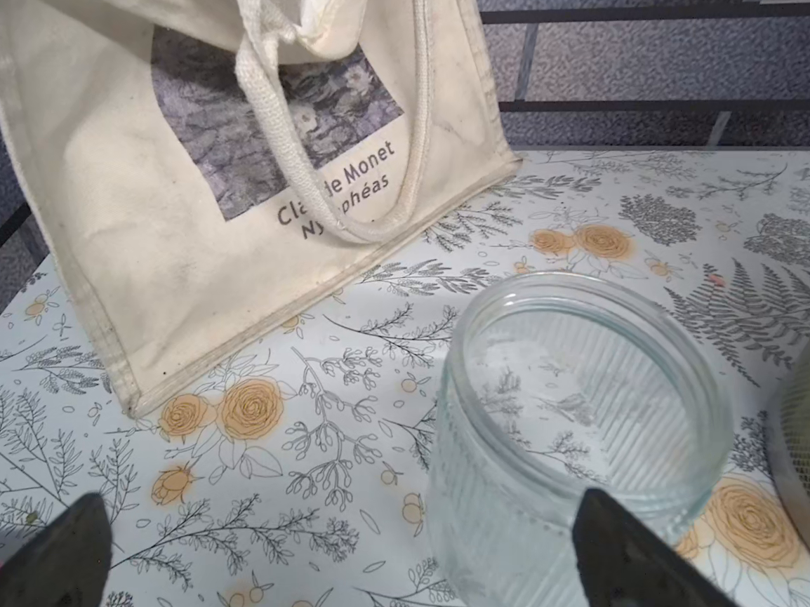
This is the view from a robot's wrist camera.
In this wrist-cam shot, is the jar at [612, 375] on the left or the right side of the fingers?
right
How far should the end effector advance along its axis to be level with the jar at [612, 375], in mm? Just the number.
73
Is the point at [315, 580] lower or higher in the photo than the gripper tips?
lower
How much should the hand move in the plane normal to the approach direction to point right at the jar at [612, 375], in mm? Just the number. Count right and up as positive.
[102, -32]
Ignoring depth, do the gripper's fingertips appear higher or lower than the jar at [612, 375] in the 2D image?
lower
